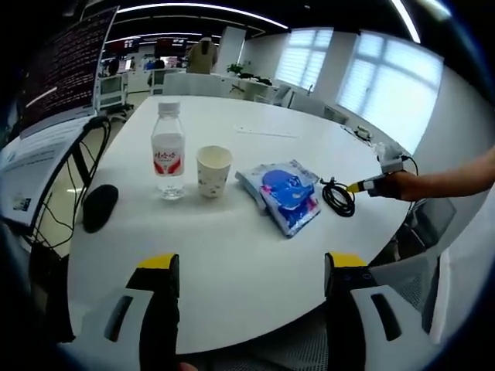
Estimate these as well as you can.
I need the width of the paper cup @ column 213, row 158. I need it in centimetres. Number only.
5.1

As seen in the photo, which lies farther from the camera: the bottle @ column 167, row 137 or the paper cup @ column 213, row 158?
paper cup

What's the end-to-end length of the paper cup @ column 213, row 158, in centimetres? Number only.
9.4

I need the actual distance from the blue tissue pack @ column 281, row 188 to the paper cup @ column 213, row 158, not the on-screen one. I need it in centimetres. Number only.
15.4

